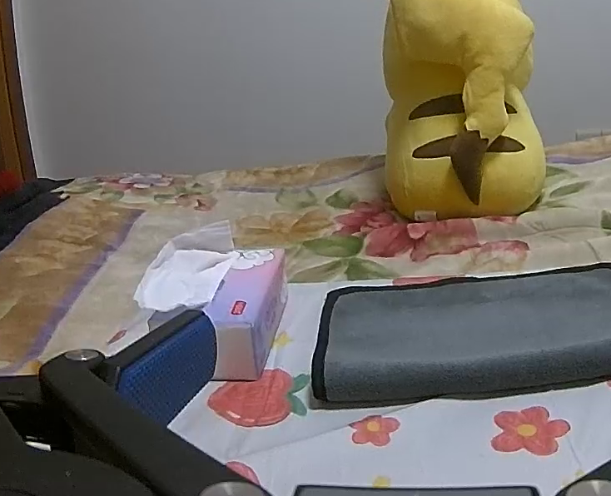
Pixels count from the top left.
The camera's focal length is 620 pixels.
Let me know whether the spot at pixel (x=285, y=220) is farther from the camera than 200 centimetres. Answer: no
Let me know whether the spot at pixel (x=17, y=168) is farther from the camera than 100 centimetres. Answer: yes
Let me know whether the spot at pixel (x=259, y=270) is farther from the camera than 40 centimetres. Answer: yes
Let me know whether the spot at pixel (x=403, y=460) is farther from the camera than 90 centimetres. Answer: no
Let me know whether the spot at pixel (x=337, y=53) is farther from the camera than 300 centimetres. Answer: no
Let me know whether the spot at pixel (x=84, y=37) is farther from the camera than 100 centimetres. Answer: yes
